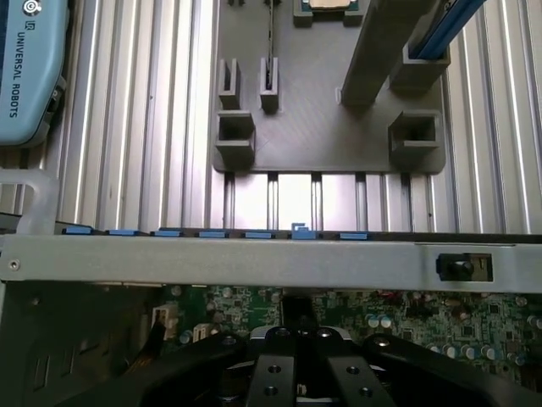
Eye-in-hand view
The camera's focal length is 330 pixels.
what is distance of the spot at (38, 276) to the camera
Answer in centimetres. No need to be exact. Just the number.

12

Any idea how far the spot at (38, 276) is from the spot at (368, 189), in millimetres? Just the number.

253

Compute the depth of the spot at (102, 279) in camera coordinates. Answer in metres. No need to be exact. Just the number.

0.12

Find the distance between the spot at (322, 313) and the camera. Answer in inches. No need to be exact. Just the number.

10

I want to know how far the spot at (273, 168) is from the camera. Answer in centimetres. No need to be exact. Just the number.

30

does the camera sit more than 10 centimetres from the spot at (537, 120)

yep

